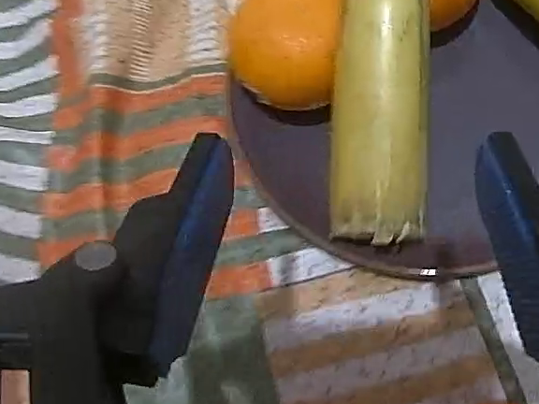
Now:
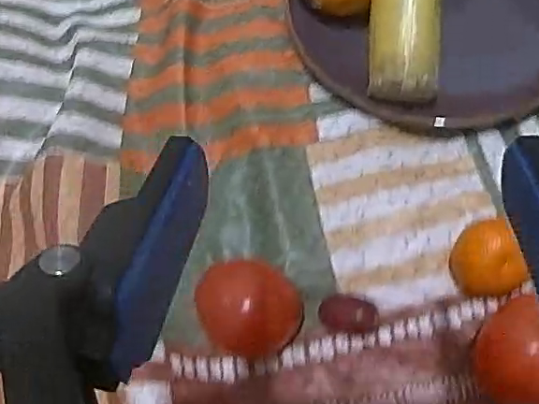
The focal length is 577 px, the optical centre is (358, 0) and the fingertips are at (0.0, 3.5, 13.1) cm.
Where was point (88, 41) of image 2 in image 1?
out of view
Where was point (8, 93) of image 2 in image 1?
out of view
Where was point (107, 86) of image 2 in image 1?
[16, 207]
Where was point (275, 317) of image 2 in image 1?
out of view
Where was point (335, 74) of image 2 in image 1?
[288, 202]
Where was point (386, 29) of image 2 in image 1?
[352, 161]
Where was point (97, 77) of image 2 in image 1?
[5, 195]
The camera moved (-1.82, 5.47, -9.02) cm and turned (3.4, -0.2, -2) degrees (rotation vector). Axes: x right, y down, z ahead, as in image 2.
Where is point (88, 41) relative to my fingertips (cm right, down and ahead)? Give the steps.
In image 1: out of view, so can't triangulate
Depth ≈ 32.6 cm
Right of the camera ≈ -16.5 cm
Down from the camera ≈ 2.5 cm
Offset = (right, down, depth) - fingertips = (-16.5, 2.5, 32.6) - (0.0, 3.5, 13.1) = (-16.5, -1.0, 19.5) cm
If I closed now, would that point be between the fingertips? no
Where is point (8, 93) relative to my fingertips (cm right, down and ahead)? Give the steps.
In image 1: out of view, so can't triangulate
Depth ≈ 29.1 cm
Right of the camera ≈ -20.5 cm
Down from the camera ≈ 5.5 cm
Offset = (right, down, depth) - fingertips = (-20.5, 5.5, 29.1) - (0.0, 3.5, 13.1) = (-20.5, 2.0, 16.0) cm
If I closed now, would that point be between the fingertips? no
